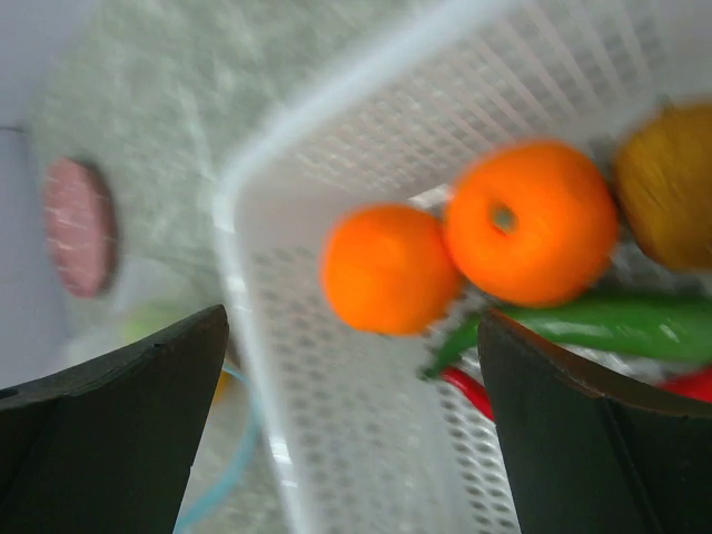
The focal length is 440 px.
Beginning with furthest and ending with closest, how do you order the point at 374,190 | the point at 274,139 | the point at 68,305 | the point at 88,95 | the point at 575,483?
the point at 68,305, the point at 88,95, the point at 374,190, the point at 274,139, the point at 575,483

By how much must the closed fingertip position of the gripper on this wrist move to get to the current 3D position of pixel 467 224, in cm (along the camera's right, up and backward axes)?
(5.3, 3.7, -5.1)

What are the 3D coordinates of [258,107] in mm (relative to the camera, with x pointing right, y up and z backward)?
(-90, 133, -370)

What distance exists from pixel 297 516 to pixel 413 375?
0.359 ft

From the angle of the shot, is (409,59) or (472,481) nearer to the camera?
(409,59)

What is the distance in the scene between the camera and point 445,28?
0.156 m

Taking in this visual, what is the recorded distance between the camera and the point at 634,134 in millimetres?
173

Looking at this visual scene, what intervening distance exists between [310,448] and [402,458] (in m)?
0.066

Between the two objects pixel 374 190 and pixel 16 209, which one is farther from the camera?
pixel 16 209

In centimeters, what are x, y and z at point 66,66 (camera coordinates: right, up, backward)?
(-41.7, 27.7, -60.3)

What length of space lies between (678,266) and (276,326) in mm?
192

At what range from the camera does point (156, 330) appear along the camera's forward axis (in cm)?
52.8

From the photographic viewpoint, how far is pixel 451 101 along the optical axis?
0.199 metres

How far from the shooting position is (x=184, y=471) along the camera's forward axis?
11.6 centimetres

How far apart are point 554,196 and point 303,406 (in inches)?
6.66

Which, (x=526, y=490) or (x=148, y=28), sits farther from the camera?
(x=148, y=28)

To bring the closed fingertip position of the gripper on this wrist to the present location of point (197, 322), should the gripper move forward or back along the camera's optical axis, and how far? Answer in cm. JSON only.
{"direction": "back", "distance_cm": 2.3}

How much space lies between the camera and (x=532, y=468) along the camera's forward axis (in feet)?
0.326

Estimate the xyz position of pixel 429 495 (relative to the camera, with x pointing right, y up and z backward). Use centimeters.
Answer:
(4.2, -15.0, -28.1)

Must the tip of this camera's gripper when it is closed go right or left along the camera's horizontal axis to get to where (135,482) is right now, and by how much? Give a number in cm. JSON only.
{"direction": "left", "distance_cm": 4.3}

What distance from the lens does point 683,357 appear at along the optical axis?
0.180 m

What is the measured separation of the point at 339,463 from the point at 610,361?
0.512 feet

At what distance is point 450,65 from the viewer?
175mm

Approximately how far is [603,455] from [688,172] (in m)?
0.129

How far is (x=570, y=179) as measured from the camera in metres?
0.176

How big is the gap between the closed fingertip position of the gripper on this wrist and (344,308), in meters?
0.081

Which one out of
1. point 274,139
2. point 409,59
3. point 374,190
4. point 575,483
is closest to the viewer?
point 575,483
